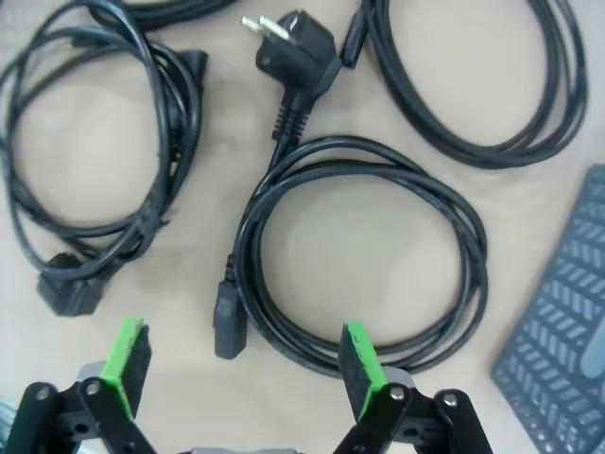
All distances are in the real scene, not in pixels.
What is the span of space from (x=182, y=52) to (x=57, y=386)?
0.273m

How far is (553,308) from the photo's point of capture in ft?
0.641

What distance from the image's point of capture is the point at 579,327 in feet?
0.544

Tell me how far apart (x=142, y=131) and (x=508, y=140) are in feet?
0.745

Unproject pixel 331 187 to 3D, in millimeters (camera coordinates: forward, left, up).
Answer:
(194, -16, 27)

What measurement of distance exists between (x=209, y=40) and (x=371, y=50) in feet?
0.304

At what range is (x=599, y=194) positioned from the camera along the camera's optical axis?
0.182 m

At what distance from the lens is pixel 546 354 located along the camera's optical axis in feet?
0.606

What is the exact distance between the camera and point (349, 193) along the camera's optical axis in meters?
0.195

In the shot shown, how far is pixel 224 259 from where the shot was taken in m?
0.200

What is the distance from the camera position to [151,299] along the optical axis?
203 mm

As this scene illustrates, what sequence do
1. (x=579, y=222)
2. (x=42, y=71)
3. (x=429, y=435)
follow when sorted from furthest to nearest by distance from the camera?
(x=579, y=222) > (x=42, y=71) > (x=429, y=435)

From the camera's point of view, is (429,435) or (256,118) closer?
(429,435)

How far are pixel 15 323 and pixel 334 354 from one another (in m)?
0.255

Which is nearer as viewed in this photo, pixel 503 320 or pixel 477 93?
pixel 477 93

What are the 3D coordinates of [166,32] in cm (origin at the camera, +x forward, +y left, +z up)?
(16.7, 7.9, 11.9)

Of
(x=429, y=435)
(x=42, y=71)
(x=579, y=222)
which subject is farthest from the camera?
(x=579, y=222)

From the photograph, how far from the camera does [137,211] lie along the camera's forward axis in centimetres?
17.1

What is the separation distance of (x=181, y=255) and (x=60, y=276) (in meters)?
0.076

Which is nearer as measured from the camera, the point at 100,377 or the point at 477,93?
the point at 100,377

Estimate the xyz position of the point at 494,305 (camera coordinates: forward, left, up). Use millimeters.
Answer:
(220, -139, -50)

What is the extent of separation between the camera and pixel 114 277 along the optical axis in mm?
199

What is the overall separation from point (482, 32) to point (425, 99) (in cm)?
6.8
